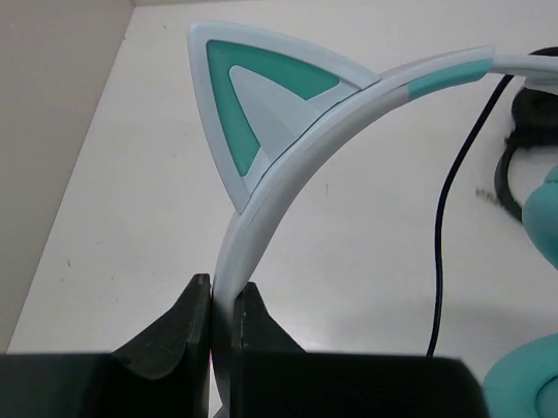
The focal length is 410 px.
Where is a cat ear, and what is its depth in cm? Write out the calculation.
Pixel: (267, 85)
Endpoints: (193, 25), (300, 136)
Size in pixels = √((300 - 193)² + (136 - 25)²) = 154 px
Real size ≈ 4.1 cm
Depth = focal length × real size / size in pixels = 410 × 4.1 / 154 = 10.9 cm
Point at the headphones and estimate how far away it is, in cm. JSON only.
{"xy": [280, 100], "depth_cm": 11.0}
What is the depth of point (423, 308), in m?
0.412
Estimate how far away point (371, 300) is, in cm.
42.7
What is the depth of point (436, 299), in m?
0.411
